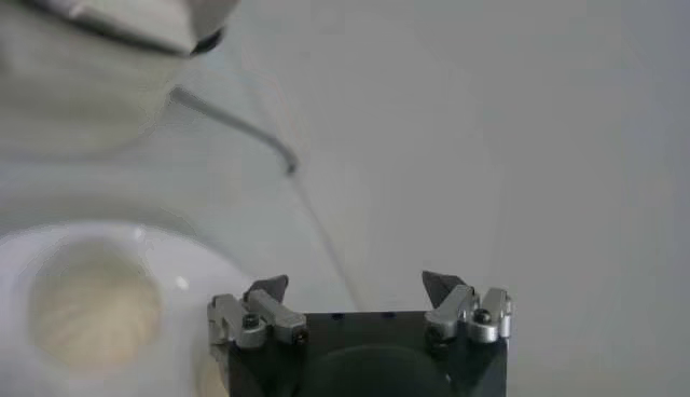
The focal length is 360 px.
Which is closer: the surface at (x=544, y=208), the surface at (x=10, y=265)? The surface at (x=10, y=265)
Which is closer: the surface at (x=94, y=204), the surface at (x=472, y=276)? The surface at (x=94, y=204)
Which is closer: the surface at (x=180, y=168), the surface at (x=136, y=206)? The surface at (x=136, y=206)
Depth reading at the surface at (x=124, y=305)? Approx. 28.5 cm
